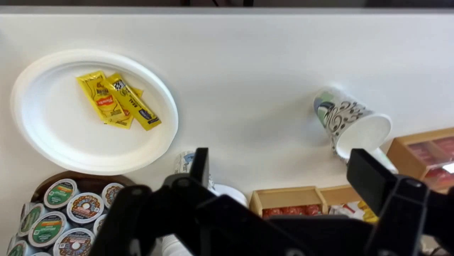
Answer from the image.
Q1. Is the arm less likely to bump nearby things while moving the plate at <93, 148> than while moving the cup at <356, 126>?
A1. No

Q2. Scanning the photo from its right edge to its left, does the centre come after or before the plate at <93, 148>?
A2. Before

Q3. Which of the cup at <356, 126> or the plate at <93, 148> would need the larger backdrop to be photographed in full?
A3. The plate

